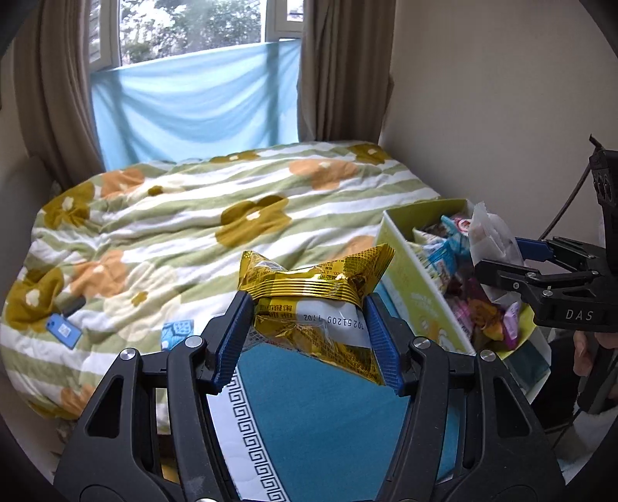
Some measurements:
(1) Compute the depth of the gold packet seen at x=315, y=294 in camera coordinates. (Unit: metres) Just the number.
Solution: 0.112
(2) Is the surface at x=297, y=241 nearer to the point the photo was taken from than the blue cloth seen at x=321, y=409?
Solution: No.
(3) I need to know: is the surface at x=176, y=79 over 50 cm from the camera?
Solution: Yes.
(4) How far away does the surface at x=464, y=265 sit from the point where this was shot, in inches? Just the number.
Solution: 12.0
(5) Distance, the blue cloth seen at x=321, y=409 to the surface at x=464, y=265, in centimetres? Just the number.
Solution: 30.3
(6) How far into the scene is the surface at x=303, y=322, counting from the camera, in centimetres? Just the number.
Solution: 10.6
